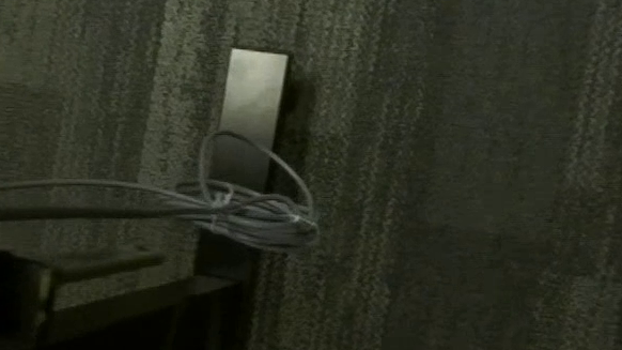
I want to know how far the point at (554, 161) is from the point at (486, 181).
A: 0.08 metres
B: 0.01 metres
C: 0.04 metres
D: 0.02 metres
A
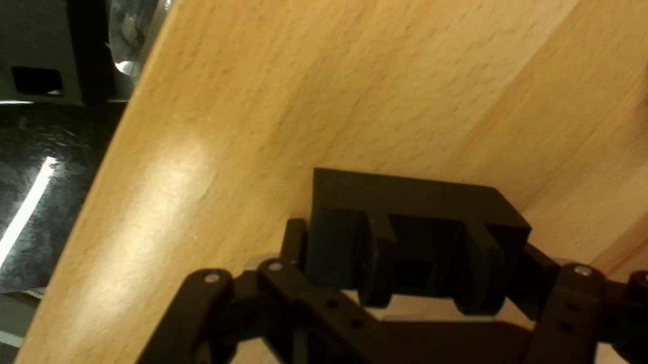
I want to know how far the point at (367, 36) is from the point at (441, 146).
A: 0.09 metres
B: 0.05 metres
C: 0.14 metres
B
